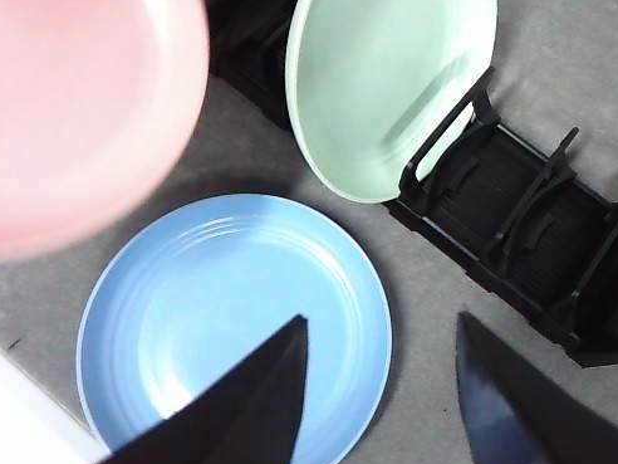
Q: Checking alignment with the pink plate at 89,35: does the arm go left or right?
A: left
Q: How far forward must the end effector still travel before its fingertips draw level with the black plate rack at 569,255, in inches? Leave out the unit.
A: 11.2
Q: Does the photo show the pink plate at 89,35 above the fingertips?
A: Yes.
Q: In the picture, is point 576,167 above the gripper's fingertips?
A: Yes.
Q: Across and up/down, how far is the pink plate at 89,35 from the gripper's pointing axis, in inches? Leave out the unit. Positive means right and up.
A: (-5.8, 1.7)
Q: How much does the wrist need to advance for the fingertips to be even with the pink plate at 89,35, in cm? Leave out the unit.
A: 19.6
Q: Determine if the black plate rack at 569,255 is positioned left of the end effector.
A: No.
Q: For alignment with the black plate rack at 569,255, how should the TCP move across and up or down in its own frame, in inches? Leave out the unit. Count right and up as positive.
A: (5.7, -5.0)
